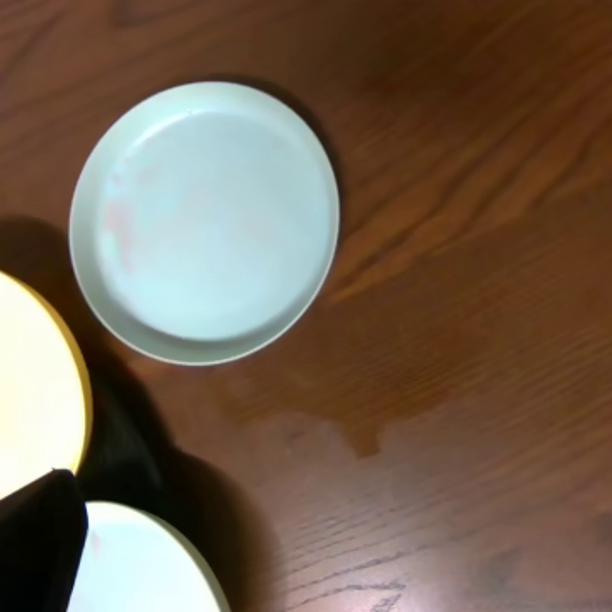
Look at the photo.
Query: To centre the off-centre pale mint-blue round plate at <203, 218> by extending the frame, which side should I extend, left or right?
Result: left
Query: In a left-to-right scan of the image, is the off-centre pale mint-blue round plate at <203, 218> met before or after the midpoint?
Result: before
